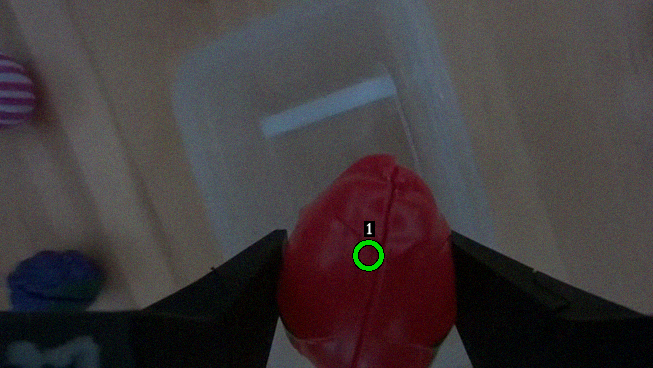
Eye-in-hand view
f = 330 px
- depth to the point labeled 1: 7.0 cm
